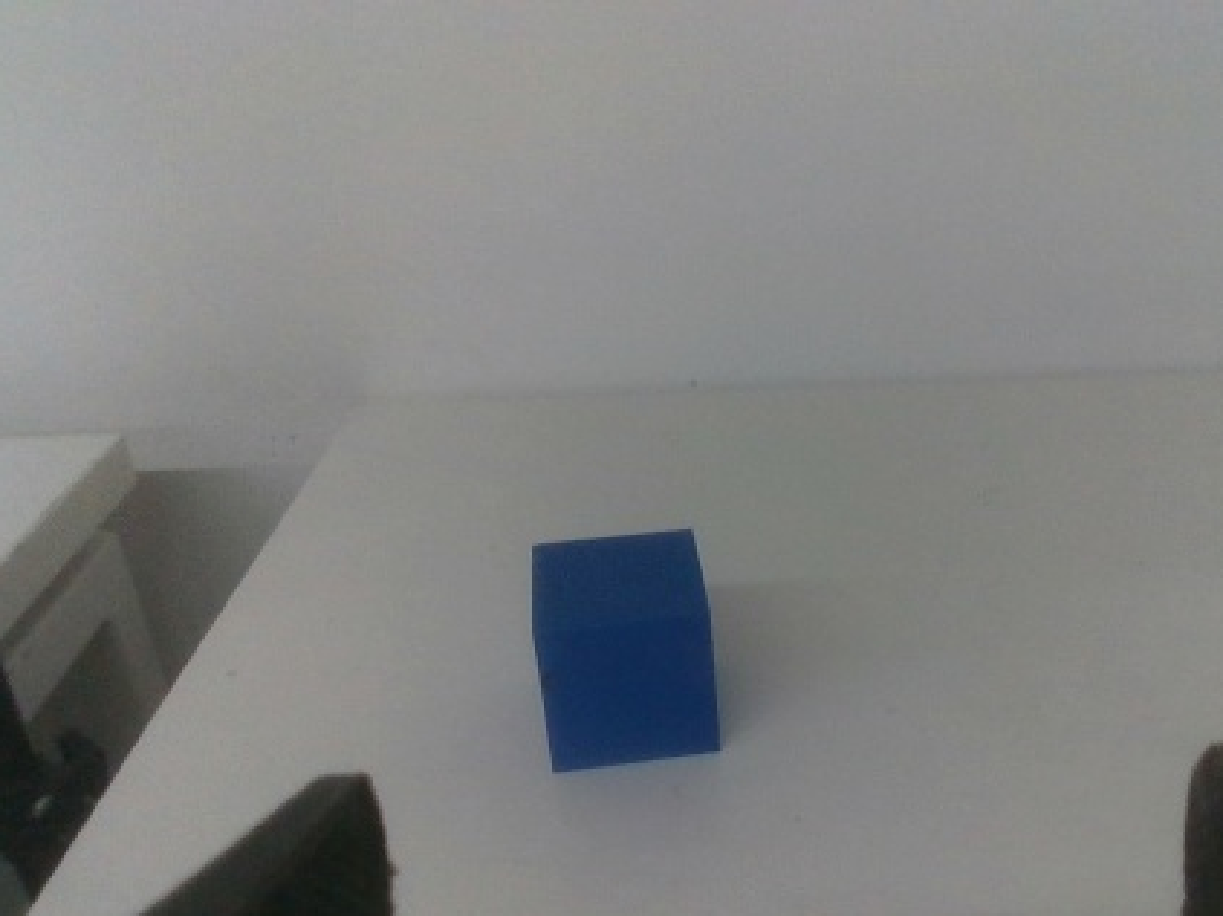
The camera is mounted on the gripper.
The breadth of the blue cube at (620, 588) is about 4.7 centimeters.
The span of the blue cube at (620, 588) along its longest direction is 6.7 centimeters.
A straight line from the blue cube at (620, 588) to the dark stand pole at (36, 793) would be 25.7 centimeters long.
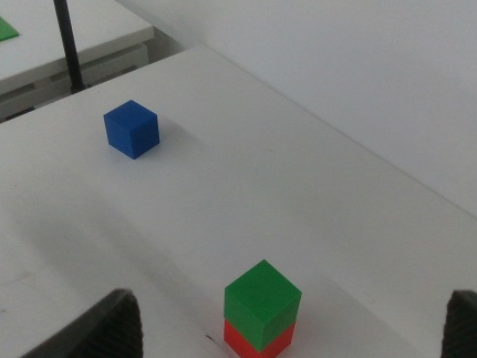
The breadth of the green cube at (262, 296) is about 6.7 centimeters.
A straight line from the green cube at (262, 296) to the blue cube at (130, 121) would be 34.7 centimeters long.
